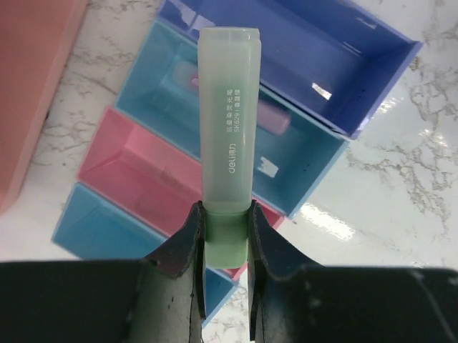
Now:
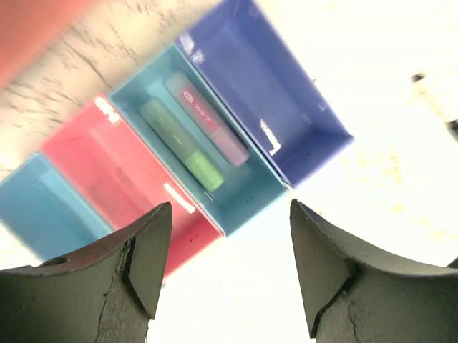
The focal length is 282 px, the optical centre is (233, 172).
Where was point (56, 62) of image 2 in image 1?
[71, 93]
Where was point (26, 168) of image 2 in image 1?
[73, 204]
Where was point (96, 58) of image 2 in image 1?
[102, 74]
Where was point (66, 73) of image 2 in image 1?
[83, 100]
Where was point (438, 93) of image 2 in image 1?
out of view
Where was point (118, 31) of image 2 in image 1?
[111, 37]
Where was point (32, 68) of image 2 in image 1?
[55, 108]
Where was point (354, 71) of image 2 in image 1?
out of view
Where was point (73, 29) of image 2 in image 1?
[73, 55]
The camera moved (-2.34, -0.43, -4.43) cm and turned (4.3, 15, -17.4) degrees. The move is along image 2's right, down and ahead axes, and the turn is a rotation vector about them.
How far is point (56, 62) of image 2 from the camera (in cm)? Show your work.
In image 1: (71, 93)
Lens distortion: small
Without the rotation = (71, 93) rotated by (-4.3, -15, 17.4) degrees = (-3, 37)
Parallax in x = -3 − 56 = -59 px
Pixels from centre = -3 − 233 = -236 px
Depth = (focal length × move right − pixels from centre × move ahead) ÷ parallax = (282 × (-2.34) − (-236) × (-4.43)) ÷ (-59) = (-659.88 − 1045.48) ÷ (-59) = -1705.36 ÷ (-59) = 28.9 cm
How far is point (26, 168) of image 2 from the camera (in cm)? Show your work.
In image 1: (73, 204)
Lens distortion: small
Without the rotation = (73, 204) rotated by (-4.3, -15, 17.4) degrees = (-52, 161)
Parallax in x = -52 − 26 = -78 px
Pixels from centre = -52 − 233 = -285 px
Depth = (focal length × move right − pixels from centre × move ahead) ÷ parallax = (282 × (-2.34) − (-285) × (-4.43)) ÷ (-78) = (-659.88 − 1262.55) ÷ (-78) = -1922.43 ÷ (-78) = 24.6 cm
